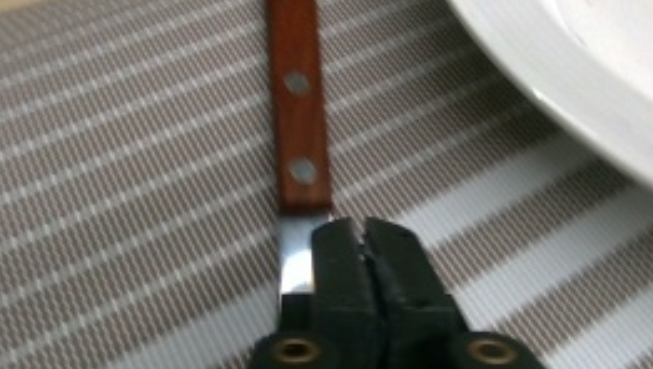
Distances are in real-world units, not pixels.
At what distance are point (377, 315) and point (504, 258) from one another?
6.4cm

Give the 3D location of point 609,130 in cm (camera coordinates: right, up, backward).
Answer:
(5.5, 1.0, -10.7)

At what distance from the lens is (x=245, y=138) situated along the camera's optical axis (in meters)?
0.143

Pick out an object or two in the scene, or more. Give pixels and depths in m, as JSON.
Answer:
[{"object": "brown wooden handle", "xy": [297, 81], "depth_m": 0.146}, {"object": "striped placemat", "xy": [93, 180], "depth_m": 0.133}]

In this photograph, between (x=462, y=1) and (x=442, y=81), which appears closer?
(x=462, y=1)

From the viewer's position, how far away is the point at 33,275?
0.389ft

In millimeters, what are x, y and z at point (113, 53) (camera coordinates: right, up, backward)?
(-62, 38, -157)

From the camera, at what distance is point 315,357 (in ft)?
0.221

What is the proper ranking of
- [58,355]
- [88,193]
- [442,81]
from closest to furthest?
[58,355]
[88,193]
[442,81]

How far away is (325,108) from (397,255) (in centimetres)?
7.0

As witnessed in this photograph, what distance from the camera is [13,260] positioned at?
12.0 centimetres

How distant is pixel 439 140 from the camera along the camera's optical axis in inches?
5.77

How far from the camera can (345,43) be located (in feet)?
0.537

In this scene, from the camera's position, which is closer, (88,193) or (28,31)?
(88,193)

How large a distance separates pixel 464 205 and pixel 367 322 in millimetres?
69

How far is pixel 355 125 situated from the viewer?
0.147m

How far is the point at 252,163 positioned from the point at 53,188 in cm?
5.0

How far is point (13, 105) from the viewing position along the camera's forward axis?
0.144 metres
